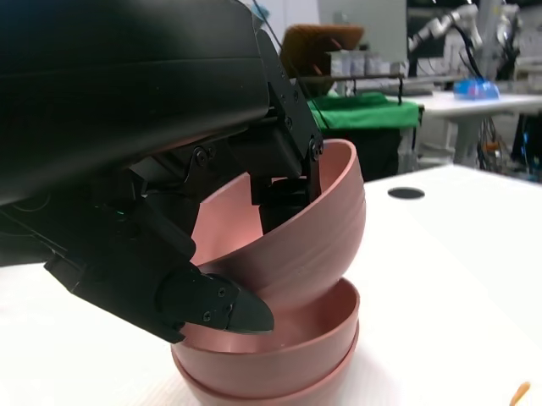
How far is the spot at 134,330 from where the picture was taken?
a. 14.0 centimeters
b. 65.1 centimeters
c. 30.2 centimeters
c.
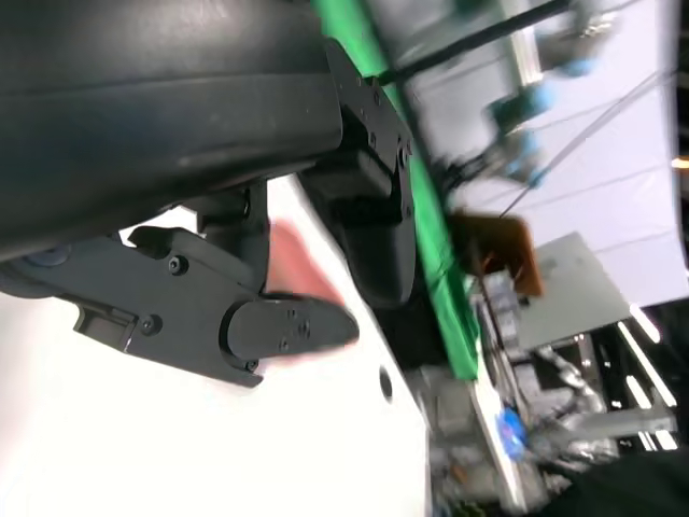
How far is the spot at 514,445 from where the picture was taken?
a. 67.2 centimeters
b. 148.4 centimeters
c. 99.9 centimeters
b.
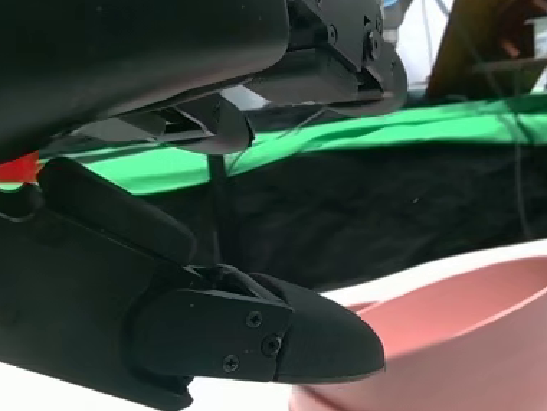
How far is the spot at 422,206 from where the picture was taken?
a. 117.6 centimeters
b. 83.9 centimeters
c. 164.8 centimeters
b.
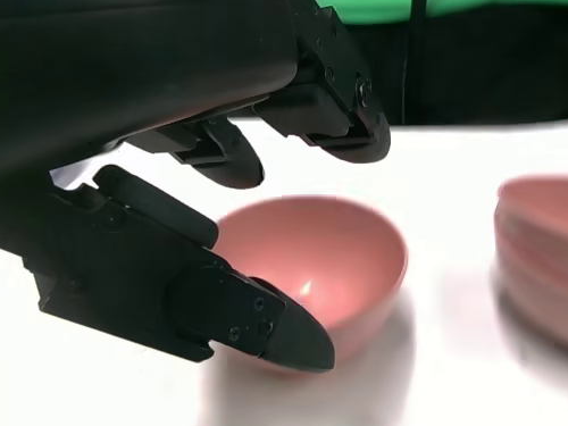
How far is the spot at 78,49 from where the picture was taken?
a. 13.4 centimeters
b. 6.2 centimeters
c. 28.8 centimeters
b.
